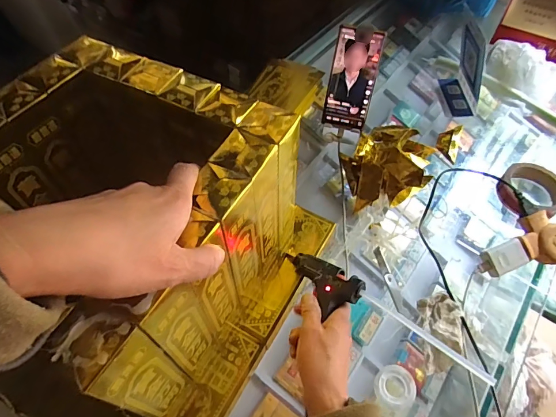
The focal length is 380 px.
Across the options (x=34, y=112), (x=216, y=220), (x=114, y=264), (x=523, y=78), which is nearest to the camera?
(x=114, y=264)

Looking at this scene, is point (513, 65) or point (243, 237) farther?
point (513, 65)

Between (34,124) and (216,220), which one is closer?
(216,220)

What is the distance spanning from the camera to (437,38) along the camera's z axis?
0.991 meters

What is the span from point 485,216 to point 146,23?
1.580 m

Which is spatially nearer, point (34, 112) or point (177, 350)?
point (177, 350)

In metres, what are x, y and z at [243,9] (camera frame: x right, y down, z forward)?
(-0.116, -0.676, 1.294)

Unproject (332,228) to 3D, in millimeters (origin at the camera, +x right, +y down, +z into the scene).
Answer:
(79, 30, 547)

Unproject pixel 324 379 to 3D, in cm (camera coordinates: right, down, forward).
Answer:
(4.5, 16.4, 36.3)

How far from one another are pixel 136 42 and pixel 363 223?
1.548 m

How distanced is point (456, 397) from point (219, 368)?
1.377 feet

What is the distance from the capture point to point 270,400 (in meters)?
0.568

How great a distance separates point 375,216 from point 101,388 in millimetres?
463

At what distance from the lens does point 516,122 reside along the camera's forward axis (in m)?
0.951

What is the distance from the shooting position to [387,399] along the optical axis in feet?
1.479

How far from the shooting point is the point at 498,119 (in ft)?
3.139

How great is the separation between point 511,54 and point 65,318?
2.826 feet

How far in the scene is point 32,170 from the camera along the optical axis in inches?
14.64

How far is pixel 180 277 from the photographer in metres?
0.233

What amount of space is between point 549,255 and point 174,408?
1.717ft

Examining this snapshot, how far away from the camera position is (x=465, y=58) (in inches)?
27.78

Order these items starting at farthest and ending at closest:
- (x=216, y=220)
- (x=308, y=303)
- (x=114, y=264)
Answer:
(x=308, y=303), (x=216, y=220), (x=114, y=264)

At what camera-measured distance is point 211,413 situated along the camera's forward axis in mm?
415
